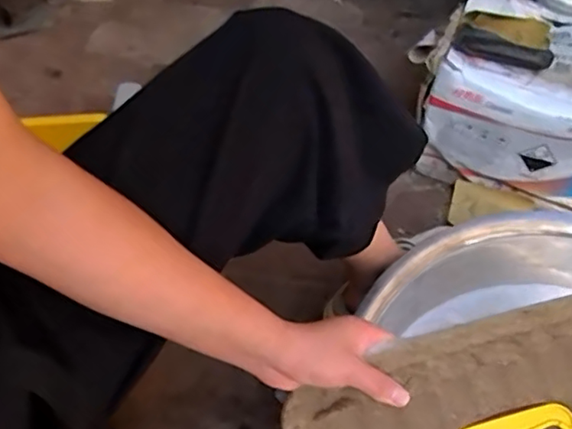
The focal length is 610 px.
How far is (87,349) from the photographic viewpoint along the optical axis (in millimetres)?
461

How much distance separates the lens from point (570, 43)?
942 mm

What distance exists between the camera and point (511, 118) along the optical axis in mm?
898

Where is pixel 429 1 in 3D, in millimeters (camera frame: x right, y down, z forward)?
(341, -499, 1445)

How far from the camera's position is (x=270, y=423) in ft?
2.558

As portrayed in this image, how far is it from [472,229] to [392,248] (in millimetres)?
103

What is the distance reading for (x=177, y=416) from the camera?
79.9cm

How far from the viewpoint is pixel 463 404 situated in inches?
19.60

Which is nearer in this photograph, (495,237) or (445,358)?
(445,358)

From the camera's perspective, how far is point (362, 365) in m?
0.492

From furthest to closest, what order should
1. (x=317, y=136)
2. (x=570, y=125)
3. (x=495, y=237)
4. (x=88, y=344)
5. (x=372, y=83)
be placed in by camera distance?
(x=570, y=125)
(x=495, y=237)
(x=372, y=83)
(x=317, y=136)
(x=88, y=344)

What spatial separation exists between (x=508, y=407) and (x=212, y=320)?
260 millimetres

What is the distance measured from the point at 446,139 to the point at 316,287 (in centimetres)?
32.2

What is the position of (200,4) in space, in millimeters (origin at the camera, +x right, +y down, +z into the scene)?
(-188, -470, 1405)

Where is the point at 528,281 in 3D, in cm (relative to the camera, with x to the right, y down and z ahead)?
(34.9, 9.7, 84.7)

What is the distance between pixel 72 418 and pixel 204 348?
10.6 cm

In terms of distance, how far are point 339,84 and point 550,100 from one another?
0.482 meters

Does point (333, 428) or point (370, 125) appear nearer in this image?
point (333, 428)

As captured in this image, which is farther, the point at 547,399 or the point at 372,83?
the point at 372,83

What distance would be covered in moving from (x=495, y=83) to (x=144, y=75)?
0.677 metres

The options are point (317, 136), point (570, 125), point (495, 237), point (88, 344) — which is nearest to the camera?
point (88, 344)

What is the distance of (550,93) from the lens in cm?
87.9

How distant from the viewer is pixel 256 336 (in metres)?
0.474
